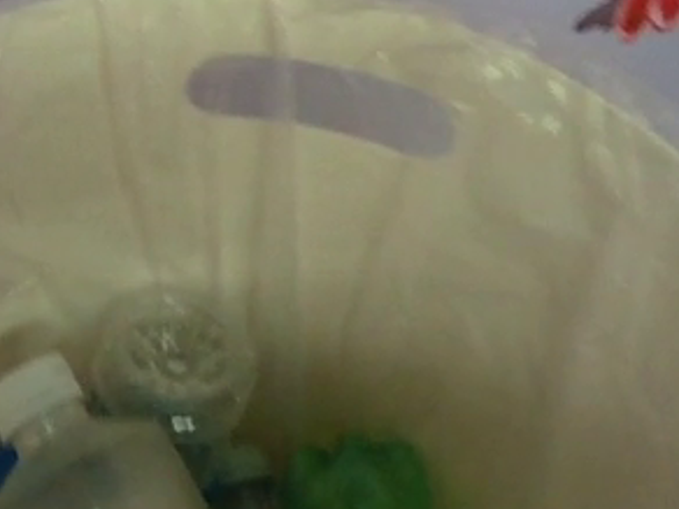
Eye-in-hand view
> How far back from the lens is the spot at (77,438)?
approximately 29.6 centimetres
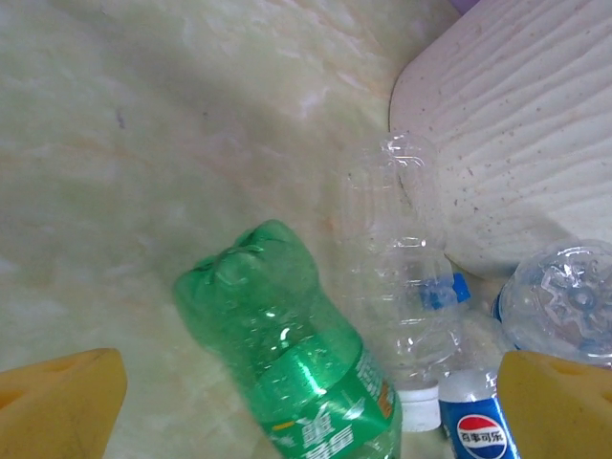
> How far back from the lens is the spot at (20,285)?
approximately 15.0 centimetres
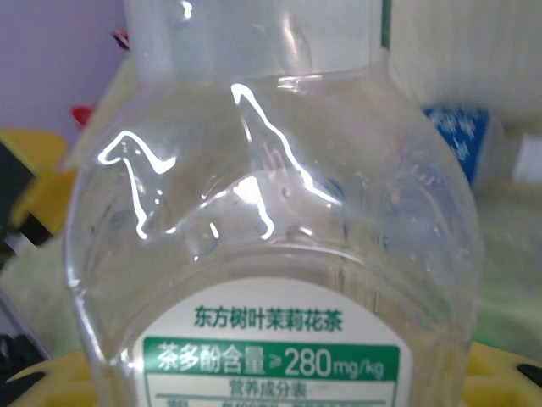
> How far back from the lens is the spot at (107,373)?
approximately 6.3 centimetres
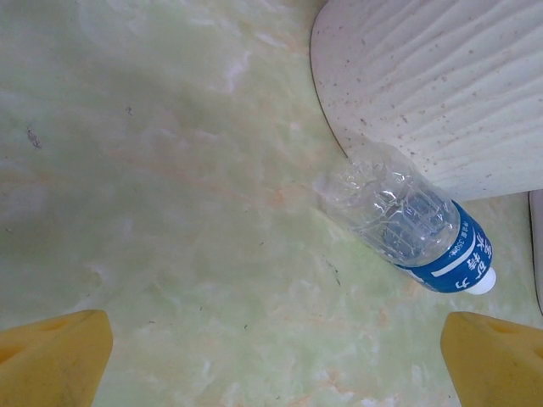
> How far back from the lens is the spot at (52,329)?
approximately 7.8 centimetres
